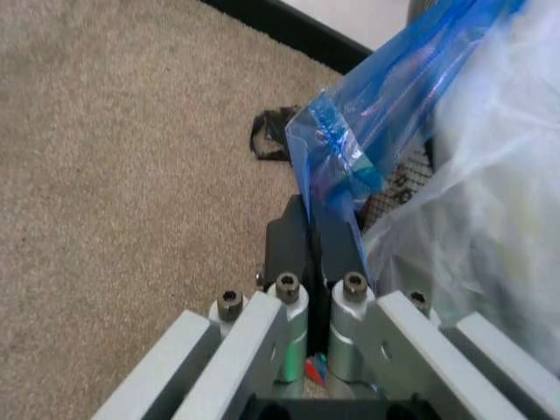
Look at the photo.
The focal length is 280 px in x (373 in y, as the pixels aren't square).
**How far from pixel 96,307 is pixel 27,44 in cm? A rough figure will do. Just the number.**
25

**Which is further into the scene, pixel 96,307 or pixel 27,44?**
pixel 27,44

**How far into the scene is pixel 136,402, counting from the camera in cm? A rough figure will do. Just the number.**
6

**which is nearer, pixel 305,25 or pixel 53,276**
pixel 53,276

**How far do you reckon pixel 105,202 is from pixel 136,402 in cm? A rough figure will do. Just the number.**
30

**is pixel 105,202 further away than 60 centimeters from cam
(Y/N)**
N.

